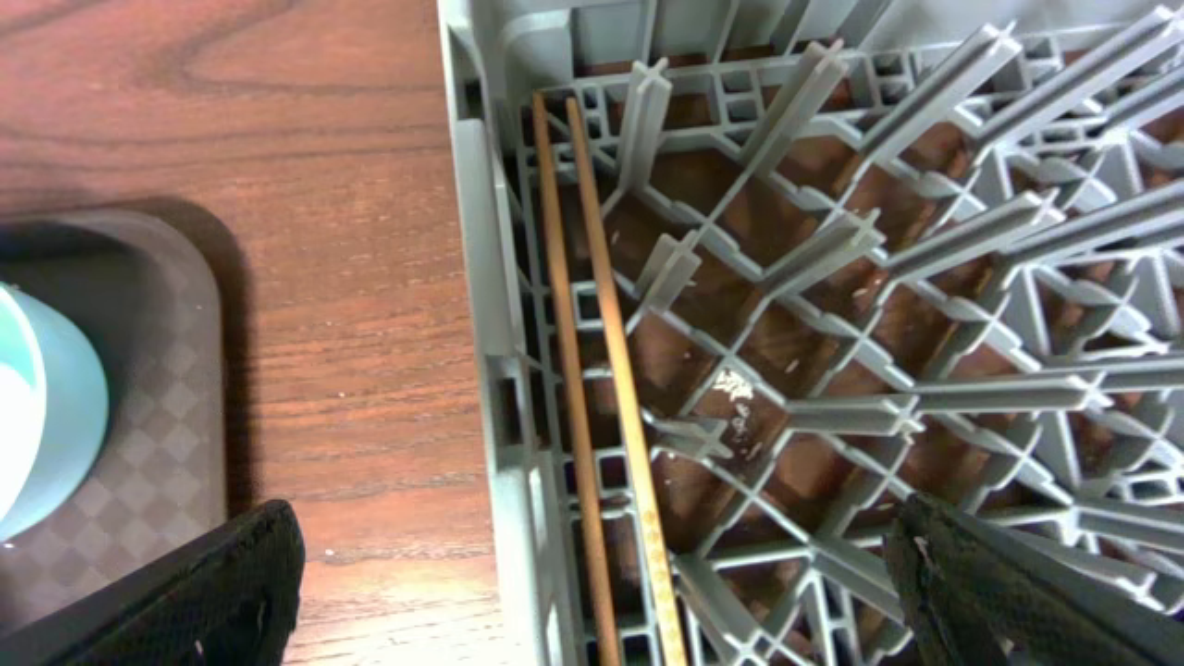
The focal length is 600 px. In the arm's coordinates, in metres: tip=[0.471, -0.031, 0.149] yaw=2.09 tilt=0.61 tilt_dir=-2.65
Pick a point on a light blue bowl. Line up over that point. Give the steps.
Light blue bowl: at (50, 370)
Spot straight below the gripper: (581, 488)
Offset right in the image ≈ -0.182 m
Offset up in the image ≈ 0.040 m
Image right, in the arm's axes = (cos(yaw), sin(yaw)) = (cos(2.09), sin(2.09)) = (-0.496, 0.868)
Image up, in the arm's axes = (-sin(yaw), cos(yaw)) = (-0.868, -0.496)
Move = offset right * image right + offset up * image up = -0.182 * (-0.496, 0.868) + 0.040 * (-0.868, -0.496) = (0.056, -0.178) m
Target = tip + move = (0.471, -0.031) + (0.056, -0.178) = (0.527, -0.209) m
Length of the move = sqrt(0.056^2 + (-0.178)^2) = 0.187 m
Lined up before the move (within 0.02 m)? 0.187 >= 0.02, so no
